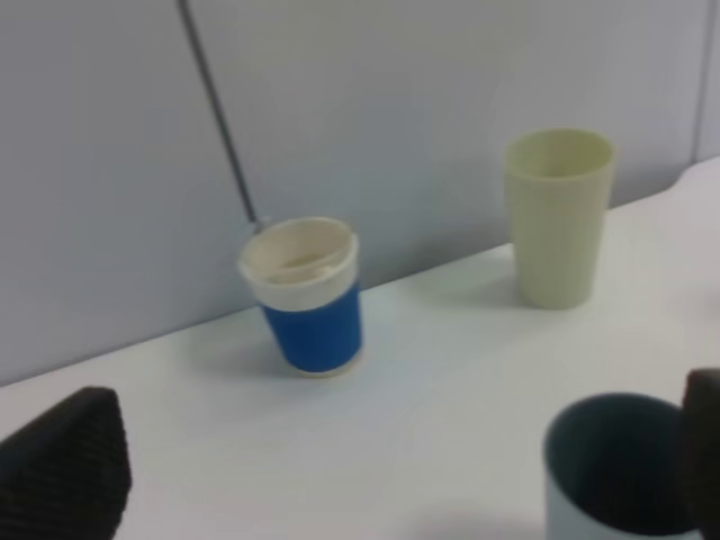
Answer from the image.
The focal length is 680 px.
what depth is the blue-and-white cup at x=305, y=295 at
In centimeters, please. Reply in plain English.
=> The estimated depth of the blue-and-white cup at x=305, y=295 from the camera is 46.2 centimetres.
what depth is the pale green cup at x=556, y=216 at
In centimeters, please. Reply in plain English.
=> The estimated depth of the pale green cup at x=556, y=216 from the camera is 49.0 centimetres.
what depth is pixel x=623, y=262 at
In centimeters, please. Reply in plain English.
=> The estimated depth of pixel x=623, y=262 from the camera is 59.2 centimetres.
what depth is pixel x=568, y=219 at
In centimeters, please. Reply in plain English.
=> The estimated depth of pixel x=568, y=219 from the camera is 49.1 centimetres.
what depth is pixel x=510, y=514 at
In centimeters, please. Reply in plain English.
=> The estimated depth of pixel x=510, y=514 from the camera is 38.5 centimetres.
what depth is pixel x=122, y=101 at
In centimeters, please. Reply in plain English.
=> The estimated depth of pixel x=122, y=101 from the camera is 48.7 centimetres.
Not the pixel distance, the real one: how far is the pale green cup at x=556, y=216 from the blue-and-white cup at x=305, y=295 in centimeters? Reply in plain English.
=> The direct distance between the pale green cup at x=556, y=216 and the blue-and-white cup at x=305, y=295 works out to 18.8 centimetres.
